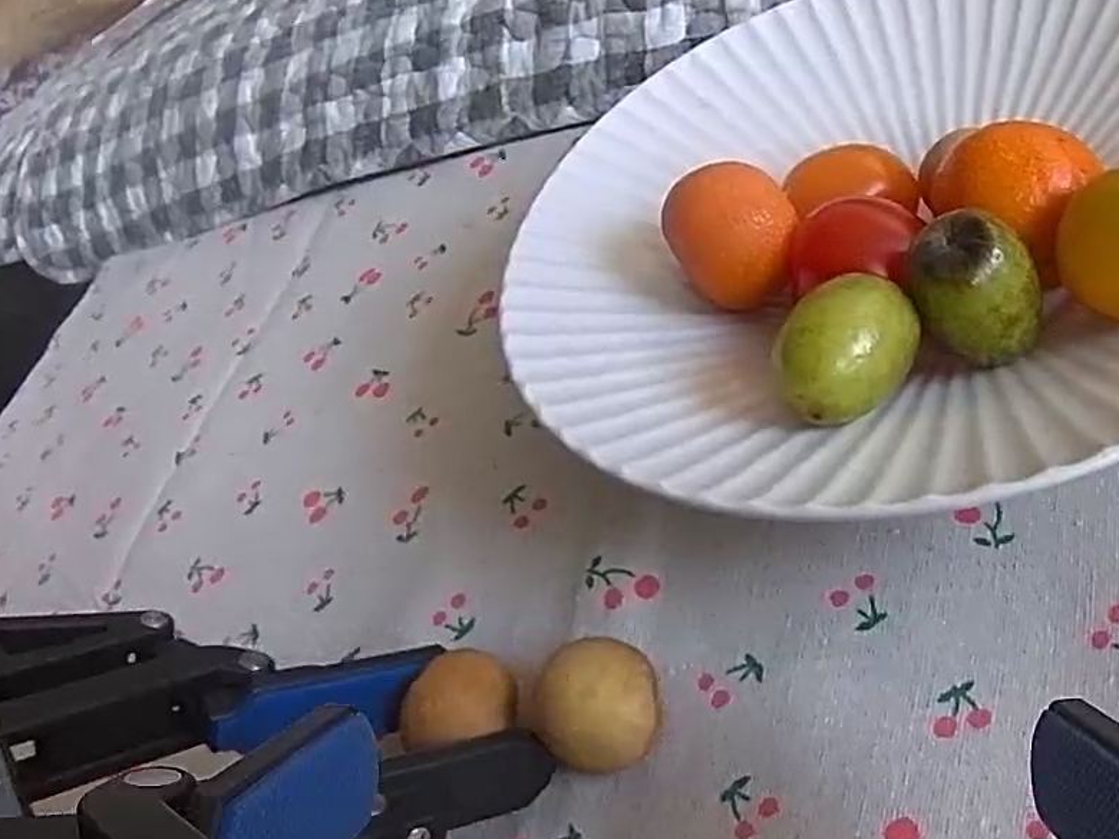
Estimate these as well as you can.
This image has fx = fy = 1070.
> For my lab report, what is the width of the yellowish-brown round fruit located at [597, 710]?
The yellowish-brown round fruit located at [597, 710]: about 2.7 centimetres.
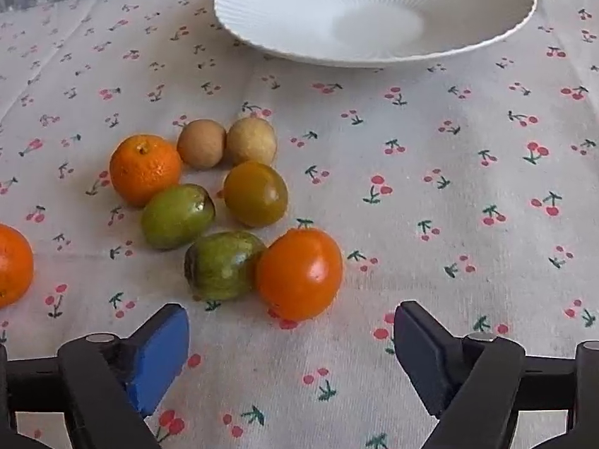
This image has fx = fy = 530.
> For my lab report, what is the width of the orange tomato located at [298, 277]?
The orange tomato located at [298, 277]: about 3.6 centimetres.
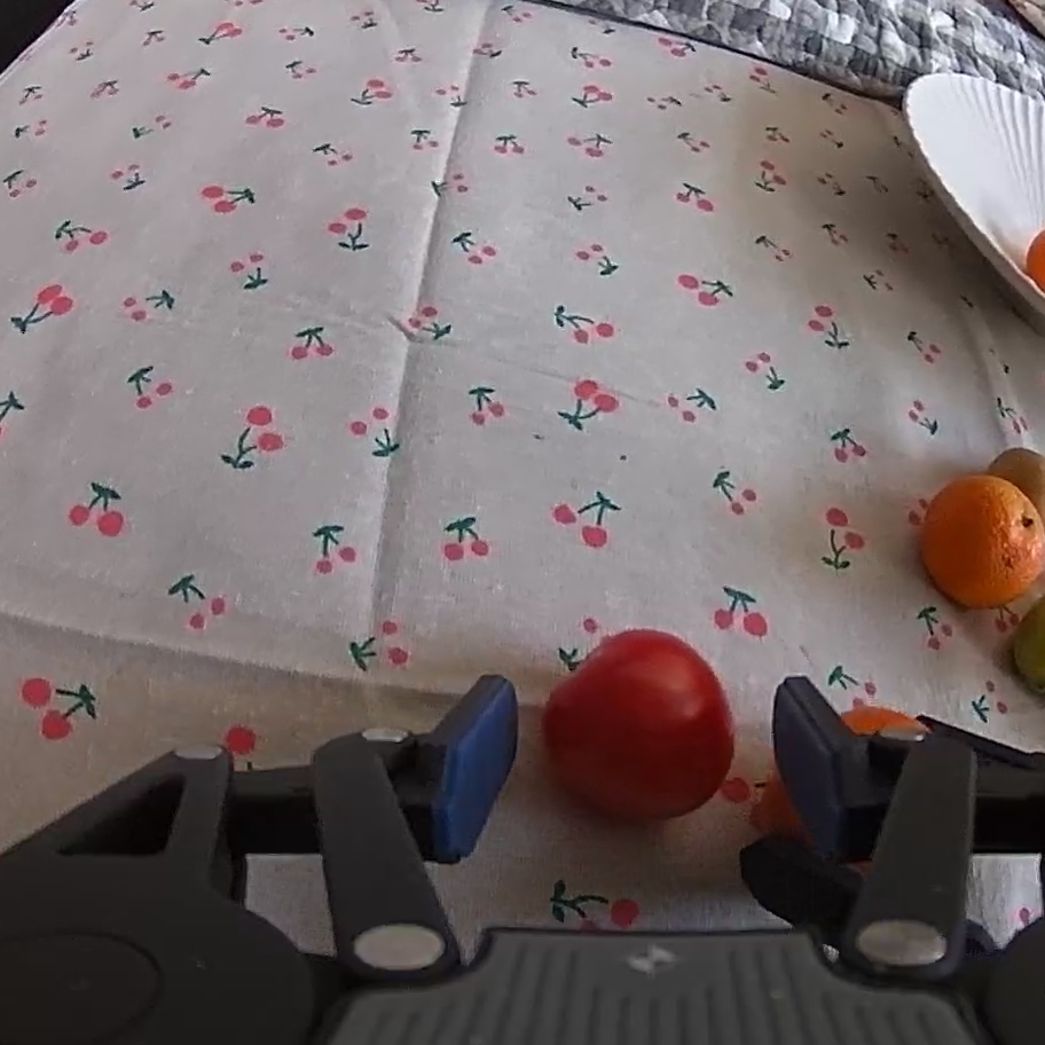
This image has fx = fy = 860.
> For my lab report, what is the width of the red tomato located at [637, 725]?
The red tomato located at [637, 725]: about 3.7 centimetres.
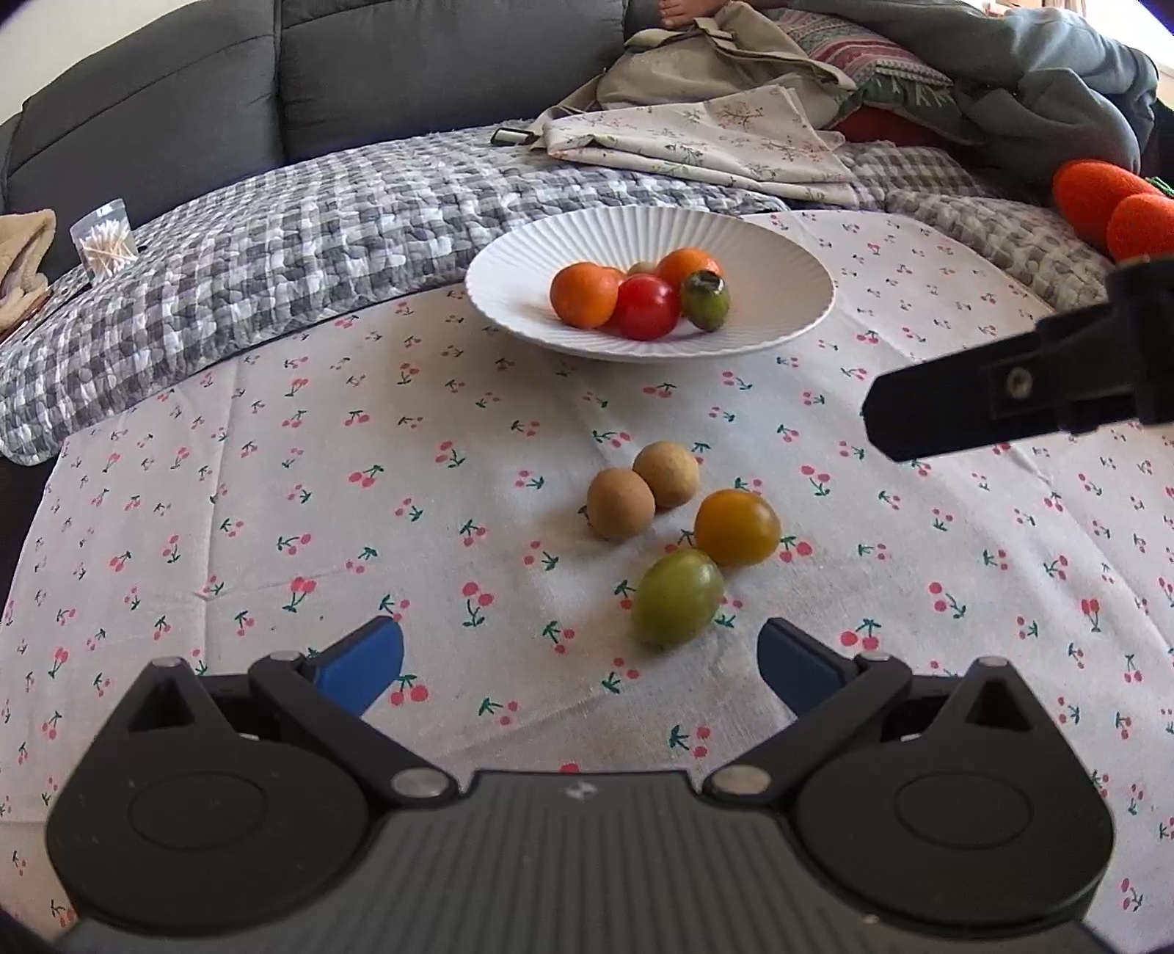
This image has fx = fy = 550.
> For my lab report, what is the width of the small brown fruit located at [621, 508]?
The small brown fruit located at [621, 508]: about 2.6 centimetres.
